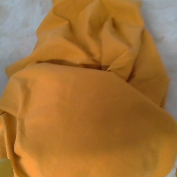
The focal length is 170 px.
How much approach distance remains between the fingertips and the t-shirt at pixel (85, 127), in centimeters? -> 6.9
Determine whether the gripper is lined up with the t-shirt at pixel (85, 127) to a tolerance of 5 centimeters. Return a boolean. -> true
